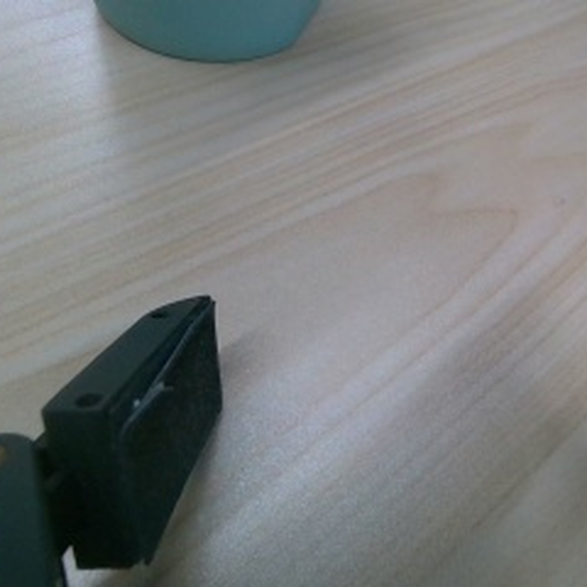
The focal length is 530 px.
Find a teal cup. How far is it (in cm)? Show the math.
Pixel: (189, 30)
Opposite edges: (118, 30), (302, 30)
Apparent size = 302 - 118 = 184 px
Real size ~ 5.3 cm
Depth = focal length * real size / apparent size = 530 * 5.3 / 184 = 15.3 cm
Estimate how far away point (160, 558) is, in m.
0.089
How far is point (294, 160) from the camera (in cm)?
14.0
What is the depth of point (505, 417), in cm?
11.1
